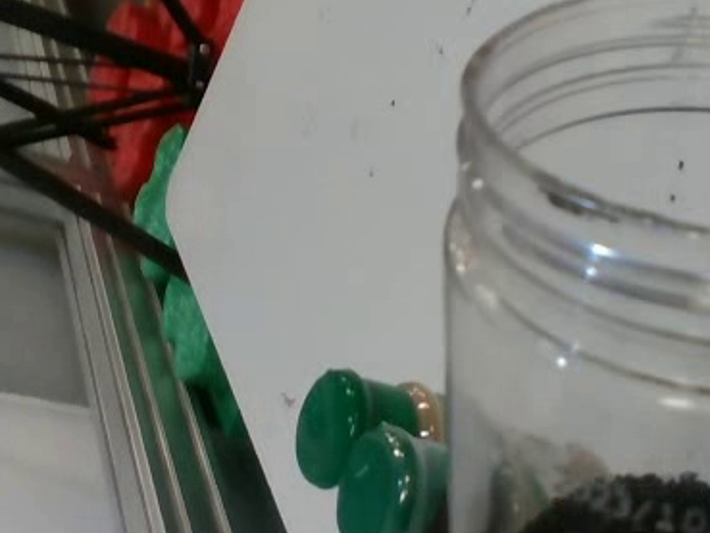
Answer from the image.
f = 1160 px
<question>is the point at (310, 324) behind the point at (47, 335) depth-wise
Answer yes or no.</question>
<answer>No.</answer>
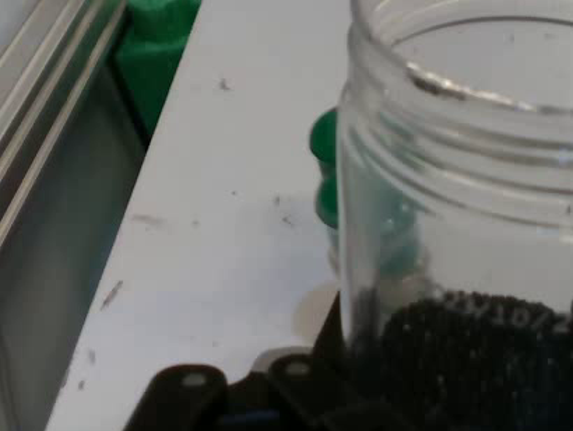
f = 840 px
<question>is the point at (51, 7) behind the point at (171, 405) depth-wise
Answer yes or no.</question>
<answer>Yes.</answer>
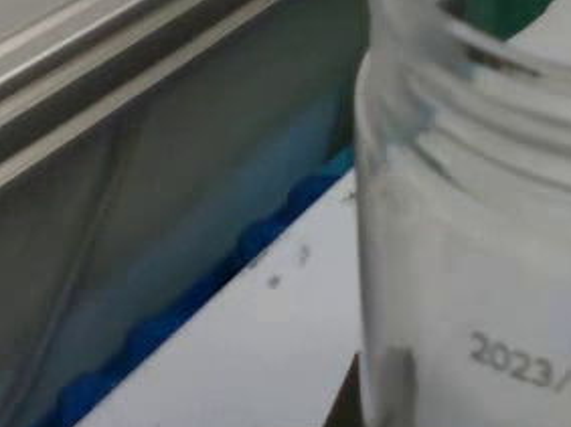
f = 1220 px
<question>is the point at (233, 207) behind the point at (84, 241) depth-wise
Answer yes or no.</question>
<answer>Yes.</answer>
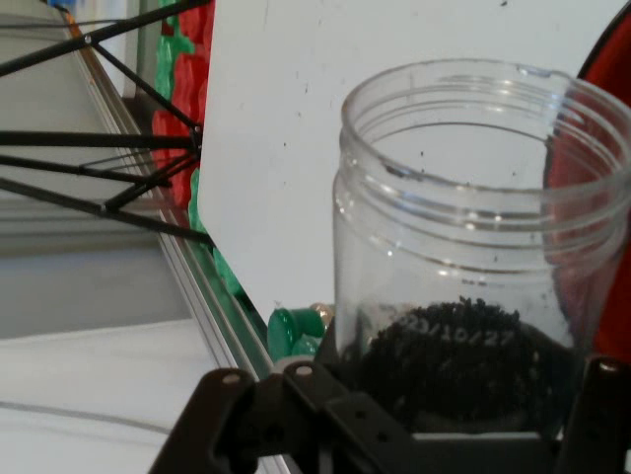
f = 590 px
<question>is the point at (79, 423) behind the point at (133, 94) depth-wise
Answer yes or no.</question>
<answer>No.</answer>
